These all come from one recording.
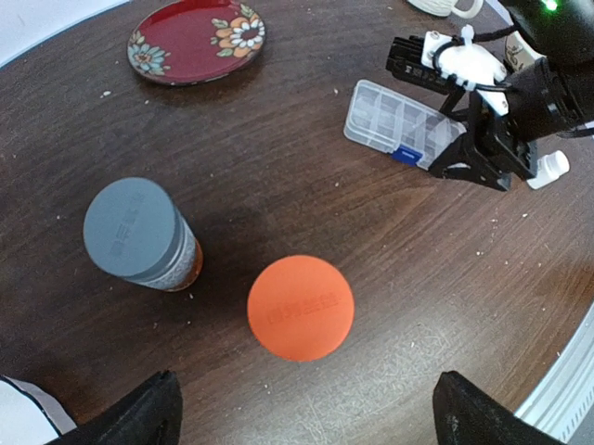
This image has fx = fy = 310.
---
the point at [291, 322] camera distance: 14.2 cm
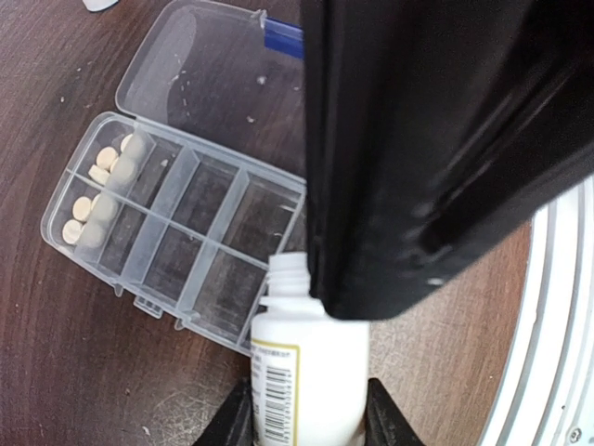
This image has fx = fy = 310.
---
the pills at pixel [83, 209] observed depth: 11.8 cm
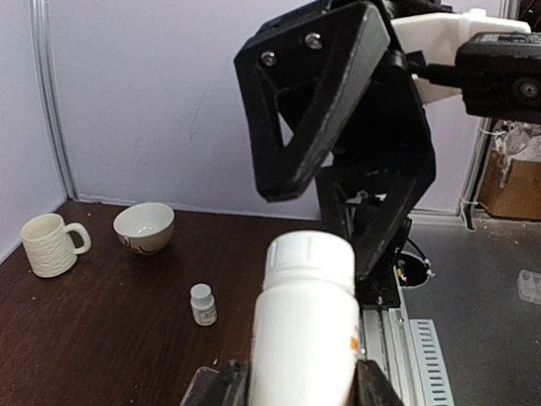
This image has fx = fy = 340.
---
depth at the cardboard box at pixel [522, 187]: 64.7 cm
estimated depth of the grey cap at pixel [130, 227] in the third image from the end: 13.8 cm
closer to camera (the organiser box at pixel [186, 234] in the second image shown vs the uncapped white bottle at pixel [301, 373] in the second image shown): the uncapped white bottle
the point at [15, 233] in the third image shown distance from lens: 64.2 cm
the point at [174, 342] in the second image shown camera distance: 11.6 cm
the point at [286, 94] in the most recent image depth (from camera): 14.5 cm
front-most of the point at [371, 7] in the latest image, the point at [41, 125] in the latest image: the point at [371, 7] in the latest image
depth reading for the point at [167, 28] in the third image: 62.2 cm
